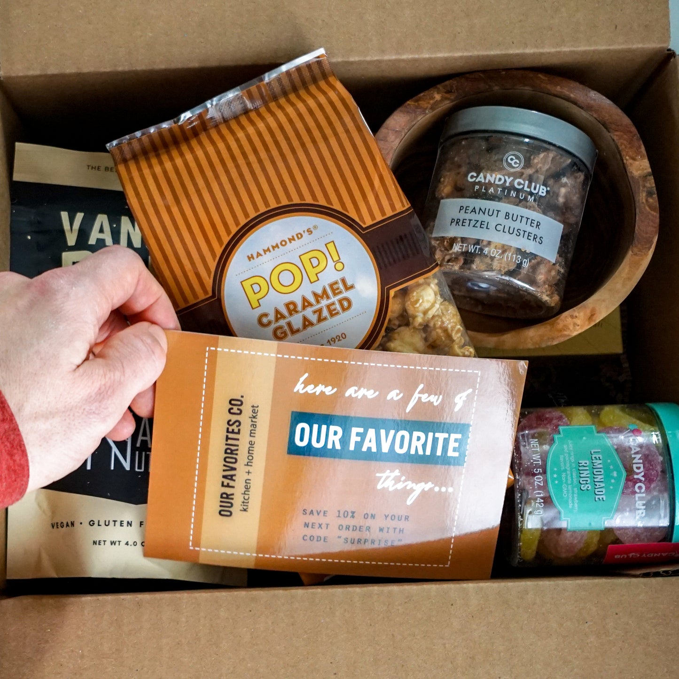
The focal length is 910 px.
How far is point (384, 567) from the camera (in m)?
0.423
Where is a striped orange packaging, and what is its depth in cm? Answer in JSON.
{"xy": [285, 221], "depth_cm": 43.2}
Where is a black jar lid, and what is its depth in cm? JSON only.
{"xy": [523, 128], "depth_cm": 44.7}
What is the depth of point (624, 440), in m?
0.432
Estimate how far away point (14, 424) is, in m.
0.359
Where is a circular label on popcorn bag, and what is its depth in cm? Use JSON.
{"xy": [302, 283], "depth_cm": 43.1}
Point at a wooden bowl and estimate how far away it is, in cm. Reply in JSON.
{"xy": [604, 207], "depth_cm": 50.0}
